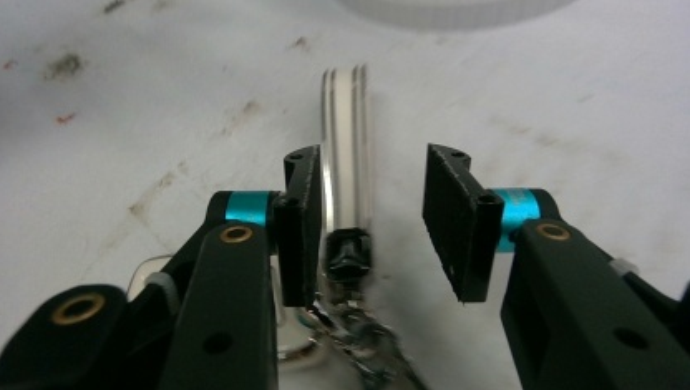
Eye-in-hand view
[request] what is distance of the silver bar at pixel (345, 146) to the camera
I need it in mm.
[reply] 140 millimeters.
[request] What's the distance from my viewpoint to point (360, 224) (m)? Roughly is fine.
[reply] 0.13 meters.
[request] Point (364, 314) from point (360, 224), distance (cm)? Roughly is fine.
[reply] 3 centimeters.
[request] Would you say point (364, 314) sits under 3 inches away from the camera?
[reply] No.
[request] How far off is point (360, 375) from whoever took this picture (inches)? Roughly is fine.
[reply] 4 inches.
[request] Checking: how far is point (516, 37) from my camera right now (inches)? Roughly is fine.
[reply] 7 inches.
